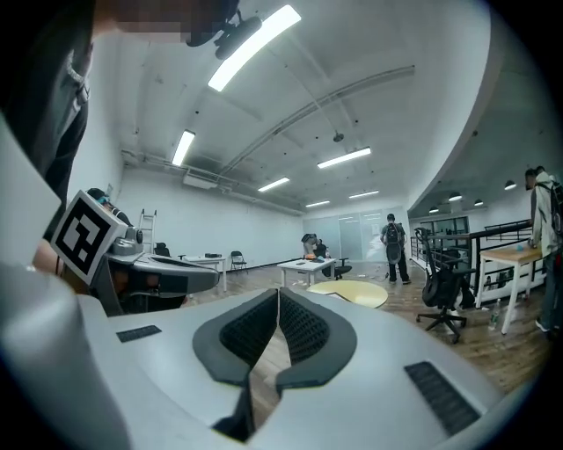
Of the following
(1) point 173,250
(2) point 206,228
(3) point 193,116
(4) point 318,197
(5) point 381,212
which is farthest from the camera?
(4) point 318,197

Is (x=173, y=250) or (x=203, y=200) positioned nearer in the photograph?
(x=173, y=250)

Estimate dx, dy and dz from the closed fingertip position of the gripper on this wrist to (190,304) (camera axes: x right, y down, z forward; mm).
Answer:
(-1587, 1408, 1761)

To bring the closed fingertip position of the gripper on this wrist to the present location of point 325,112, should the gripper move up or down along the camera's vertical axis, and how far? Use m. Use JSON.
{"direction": "up", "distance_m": 2.355}

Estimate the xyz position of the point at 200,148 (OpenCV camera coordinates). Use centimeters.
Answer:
(-203.2, -188.5, 280.9)

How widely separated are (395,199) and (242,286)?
6717 millimetres

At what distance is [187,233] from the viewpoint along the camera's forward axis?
11.838ft

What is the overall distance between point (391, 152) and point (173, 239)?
7200mm

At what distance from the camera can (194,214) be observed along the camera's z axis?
12.535ft

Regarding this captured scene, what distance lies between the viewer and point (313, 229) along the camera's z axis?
7.20 meters

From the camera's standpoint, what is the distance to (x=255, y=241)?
17.796ft

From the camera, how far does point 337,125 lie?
8.387 feet

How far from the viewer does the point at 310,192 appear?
6.93 metres

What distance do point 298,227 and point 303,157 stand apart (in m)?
4.37

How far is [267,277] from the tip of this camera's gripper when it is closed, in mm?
4204

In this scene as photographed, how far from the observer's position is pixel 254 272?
4666 millimetres

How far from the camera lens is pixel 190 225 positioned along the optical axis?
3693mm

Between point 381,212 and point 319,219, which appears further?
point 319,219

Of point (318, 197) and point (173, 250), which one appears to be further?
point (318, 197)

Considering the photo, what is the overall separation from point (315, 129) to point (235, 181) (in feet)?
9.12

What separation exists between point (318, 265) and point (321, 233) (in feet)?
17.55

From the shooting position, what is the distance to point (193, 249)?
3.66 meters

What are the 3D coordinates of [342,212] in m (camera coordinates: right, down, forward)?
(3.113, -0.506, 6.276)

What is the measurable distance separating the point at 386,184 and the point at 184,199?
804.5 centimetres

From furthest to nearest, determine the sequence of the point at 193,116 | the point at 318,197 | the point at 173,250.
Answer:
the point at 318,197
the point at 173,250
the point at 193,116

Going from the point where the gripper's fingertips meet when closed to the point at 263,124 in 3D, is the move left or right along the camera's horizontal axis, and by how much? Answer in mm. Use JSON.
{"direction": "left", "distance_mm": 343}

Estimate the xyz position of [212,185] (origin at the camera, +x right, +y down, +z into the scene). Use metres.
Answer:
(-2.123, -1.142, 3.814)
